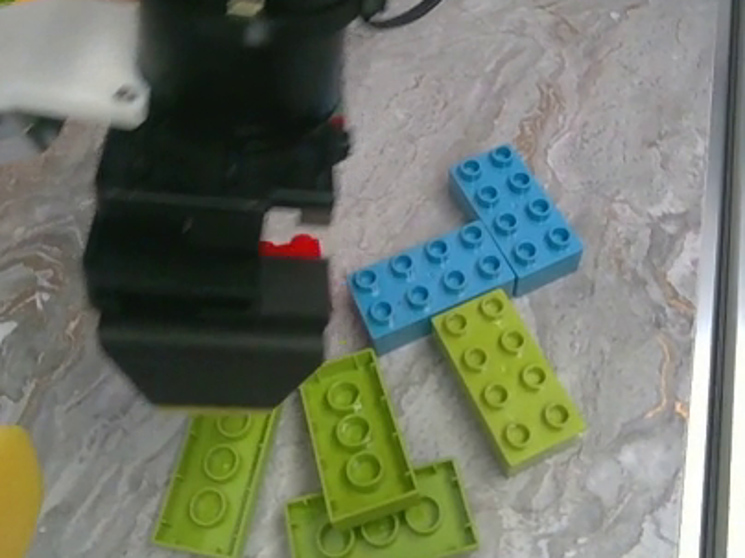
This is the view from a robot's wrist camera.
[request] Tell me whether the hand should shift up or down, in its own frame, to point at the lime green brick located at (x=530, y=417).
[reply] down
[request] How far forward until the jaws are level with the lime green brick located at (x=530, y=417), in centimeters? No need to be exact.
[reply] approximately 13 centimeters
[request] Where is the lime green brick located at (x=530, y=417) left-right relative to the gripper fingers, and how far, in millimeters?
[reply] right by 50 millimeters
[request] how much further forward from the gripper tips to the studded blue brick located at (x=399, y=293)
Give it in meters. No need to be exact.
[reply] approximately 0.18 meters
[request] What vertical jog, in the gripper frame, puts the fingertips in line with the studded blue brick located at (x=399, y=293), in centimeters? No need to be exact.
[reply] down by 9 centimeters
